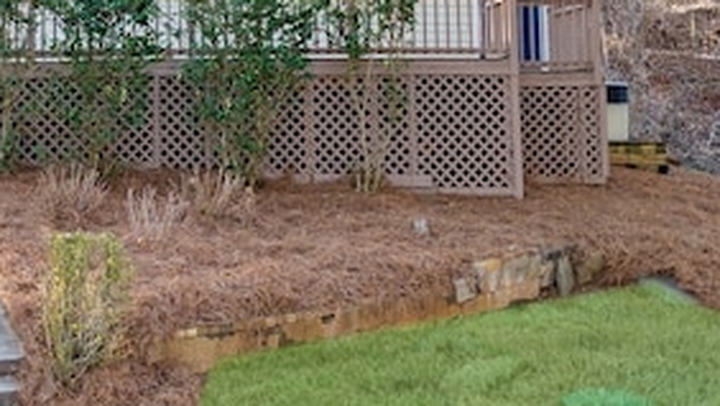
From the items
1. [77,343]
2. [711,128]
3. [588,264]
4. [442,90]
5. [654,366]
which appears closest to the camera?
[77,343]

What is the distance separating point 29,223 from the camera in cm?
723

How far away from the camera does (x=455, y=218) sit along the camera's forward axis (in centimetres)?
863

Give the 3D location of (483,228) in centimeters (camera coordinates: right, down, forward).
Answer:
(104, 20, 829)

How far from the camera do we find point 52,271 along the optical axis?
494cm

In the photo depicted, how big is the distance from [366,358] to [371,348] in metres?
0.20

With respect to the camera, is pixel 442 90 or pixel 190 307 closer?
pixel 190 307

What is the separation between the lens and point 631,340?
6.53m

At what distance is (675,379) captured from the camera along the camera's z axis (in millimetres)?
5868

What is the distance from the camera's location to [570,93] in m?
10.9

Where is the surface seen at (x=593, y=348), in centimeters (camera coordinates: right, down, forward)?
(147, 92, 636)

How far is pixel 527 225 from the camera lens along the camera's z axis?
8529 millimetres

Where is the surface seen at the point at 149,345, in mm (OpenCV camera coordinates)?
(-1252, 849, 5332)

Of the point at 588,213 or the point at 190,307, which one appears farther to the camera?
the point at 588,213

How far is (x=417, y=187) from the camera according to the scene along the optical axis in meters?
9.97

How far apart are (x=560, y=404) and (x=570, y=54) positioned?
20.5ft

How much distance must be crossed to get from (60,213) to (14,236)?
74 cm

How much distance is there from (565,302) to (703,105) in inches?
616

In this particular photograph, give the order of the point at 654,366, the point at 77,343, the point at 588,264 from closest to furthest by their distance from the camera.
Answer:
the point at 77,343 < the point at 654,366 < the point at 588,264

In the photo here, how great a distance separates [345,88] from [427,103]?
0.90 metres

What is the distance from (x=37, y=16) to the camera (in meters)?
8.93

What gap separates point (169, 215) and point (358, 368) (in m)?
2.36

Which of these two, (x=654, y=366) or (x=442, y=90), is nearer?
(x=654, y=366)
